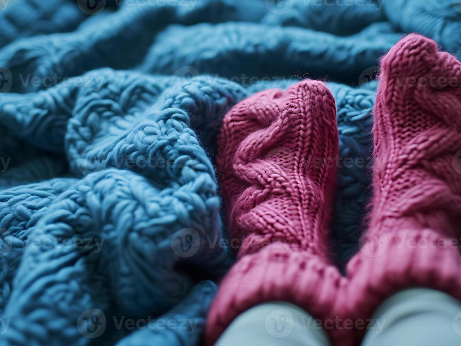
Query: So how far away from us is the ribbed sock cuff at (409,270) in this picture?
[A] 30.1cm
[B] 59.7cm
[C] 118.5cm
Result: A
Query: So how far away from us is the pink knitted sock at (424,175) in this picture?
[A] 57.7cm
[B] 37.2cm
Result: B
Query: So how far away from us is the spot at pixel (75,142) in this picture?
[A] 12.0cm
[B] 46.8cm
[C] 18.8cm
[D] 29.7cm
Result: B
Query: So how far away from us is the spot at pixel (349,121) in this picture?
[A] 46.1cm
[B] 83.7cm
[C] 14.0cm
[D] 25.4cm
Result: A
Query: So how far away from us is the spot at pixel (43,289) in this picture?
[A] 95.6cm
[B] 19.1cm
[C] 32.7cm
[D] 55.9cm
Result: C
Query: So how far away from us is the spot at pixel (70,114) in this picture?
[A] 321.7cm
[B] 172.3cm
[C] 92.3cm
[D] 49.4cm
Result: D
